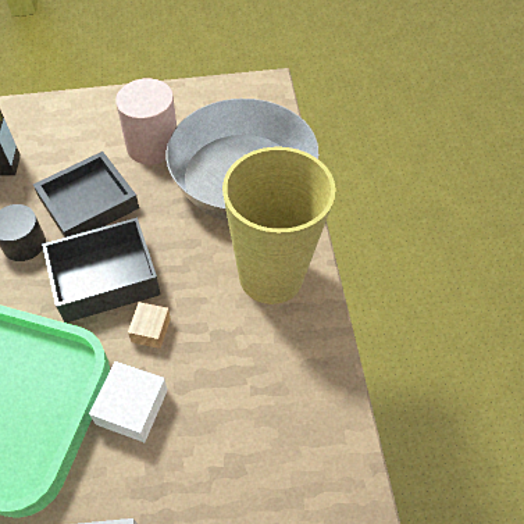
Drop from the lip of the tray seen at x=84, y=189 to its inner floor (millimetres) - 13 millimetres
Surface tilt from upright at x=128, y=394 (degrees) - 90 degrees
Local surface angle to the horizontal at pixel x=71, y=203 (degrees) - 0 degrees
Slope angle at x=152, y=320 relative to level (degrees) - 0 degrees
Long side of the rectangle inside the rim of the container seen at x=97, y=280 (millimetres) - 77 millimetres
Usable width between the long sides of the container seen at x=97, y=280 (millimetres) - 59 millimetres
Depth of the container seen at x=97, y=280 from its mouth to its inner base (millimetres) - 26 millimetres
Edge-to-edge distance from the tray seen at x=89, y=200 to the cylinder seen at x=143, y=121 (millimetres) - 24 millimetres
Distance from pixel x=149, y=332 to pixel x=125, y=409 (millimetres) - 65 millimetres
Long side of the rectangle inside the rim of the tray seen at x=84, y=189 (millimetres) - 62 millimetres
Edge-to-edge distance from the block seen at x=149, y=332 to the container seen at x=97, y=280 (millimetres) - 11 millimetres
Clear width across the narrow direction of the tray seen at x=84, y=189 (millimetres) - 55 millimetres
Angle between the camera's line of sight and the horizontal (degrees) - 56 degrees
